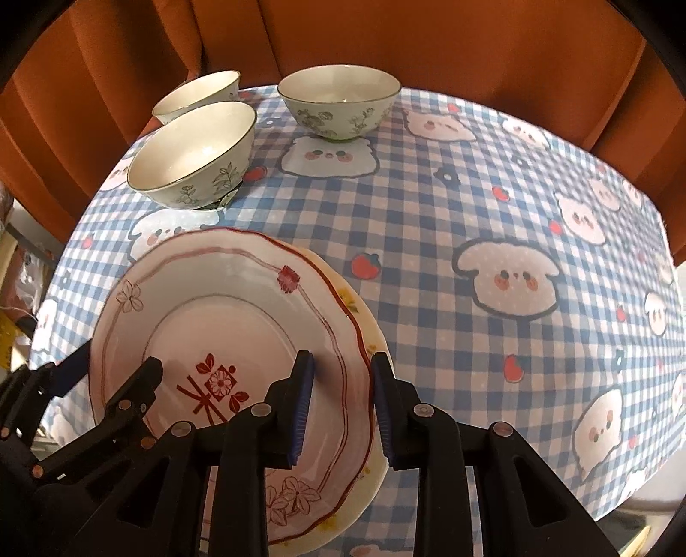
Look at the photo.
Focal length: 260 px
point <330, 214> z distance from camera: 219 mm
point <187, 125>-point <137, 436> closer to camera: point <137, 436>
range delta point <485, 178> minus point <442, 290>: 52 mm
